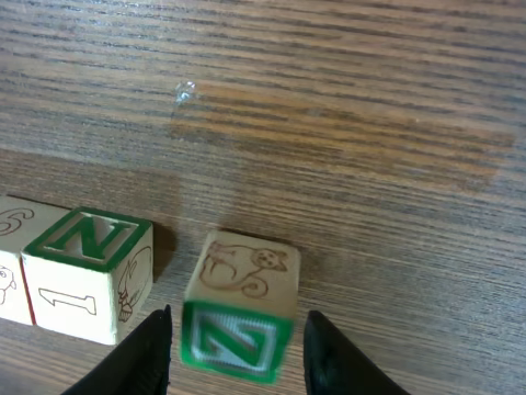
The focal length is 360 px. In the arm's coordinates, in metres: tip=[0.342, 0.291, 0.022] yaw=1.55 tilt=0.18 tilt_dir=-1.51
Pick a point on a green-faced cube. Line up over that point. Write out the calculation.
Green-faced cube: at (239, 307)
Where the gripper would land: (236, 326)
Error right in the picture ≈ 0.001 m
Error up in the picture ≈ 0.006 m
Picture right, in the arm's axes = (cos(yaw), sin(yaw)) = (cos(1.55), sin(1.55)) = (0.021, 1.000)
Picture up, in the arm's axes = (-sin(yaw), cos(yaw)) = (-1.000, 0.021)
Move = error right × picture right + error up × picture up = 0.001 × (0.021, 1.000) + 0.006 × (-1.000, 0.021) = (-0.006, 0.001) m
New position = tip + move = (0.342, 0.291) + (-0.006, 0.001) = (0.336, 0.292) m
Length of the move = √((-0.006)² + 0.001²) = 0.006 m
Lined up before moving (within 0.02 m)? 0.006 < 0.02, so yes
